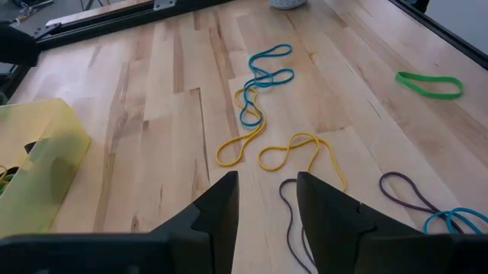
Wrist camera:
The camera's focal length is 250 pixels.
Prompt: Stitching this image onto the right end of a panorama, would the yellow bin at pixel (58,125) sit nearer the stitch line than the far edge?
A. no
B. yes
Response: B

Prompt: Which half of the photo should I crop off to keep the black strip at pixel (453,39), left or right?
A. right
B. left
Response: B

